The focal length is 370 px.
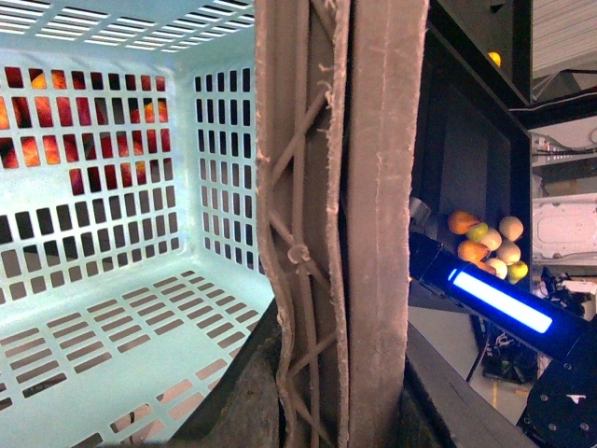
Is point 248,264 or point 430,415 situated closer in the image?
point 430,415

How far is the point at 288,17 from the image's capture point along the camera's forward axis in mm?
71

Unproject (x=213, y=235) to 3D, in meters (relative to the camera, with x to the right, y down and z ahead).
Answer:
(-0.089, 0.007, 0.390)

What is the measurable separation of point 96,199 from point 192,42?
163mm

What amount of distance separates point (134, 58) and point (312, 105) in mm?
299

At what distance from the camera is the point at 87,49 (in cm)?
28.1

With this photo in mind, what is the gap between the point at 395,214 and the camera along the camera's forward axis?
2.93 inches

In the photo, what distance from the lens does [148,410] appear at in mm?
251

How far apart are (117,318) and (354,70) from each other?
0.32 meters

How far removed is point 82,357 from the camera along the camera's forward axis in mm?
284

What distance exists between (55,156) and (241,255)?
7.02 inches

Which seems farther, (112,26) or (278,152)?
(112,26)

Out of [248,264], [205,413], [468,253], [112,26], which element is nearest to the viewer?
[205,413]

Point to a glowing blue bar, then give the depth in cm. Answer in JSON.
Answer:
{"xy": [499, 301], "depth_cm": 39.4}

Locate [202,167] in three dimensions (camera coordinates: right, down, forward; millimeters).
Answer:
(-95, -61, 371)

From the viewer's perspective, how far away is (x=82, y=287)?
0.34 m

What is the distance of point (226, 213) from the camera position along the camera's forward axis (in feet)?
1.20

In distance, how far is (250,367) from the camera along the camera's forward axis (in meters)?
0.07
